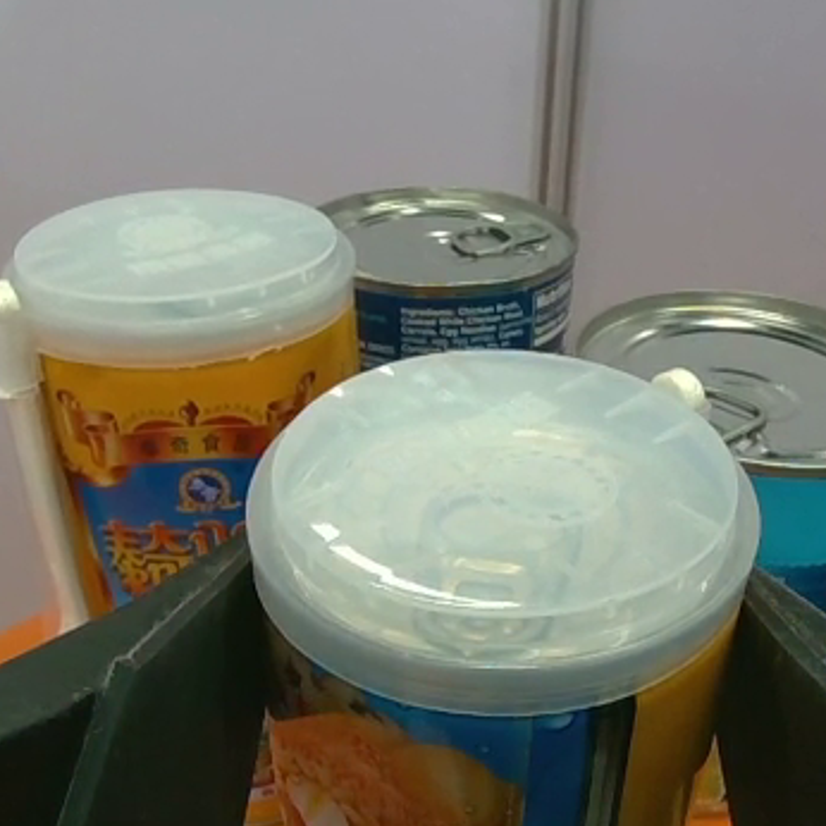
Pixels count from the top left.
Query: What is the Euclidean distance from the gripper fingertips to the tall can near (189, 318)?
Result: The distance from the fingertips to the tall can near (189, 318) is 6.9 centimetres.
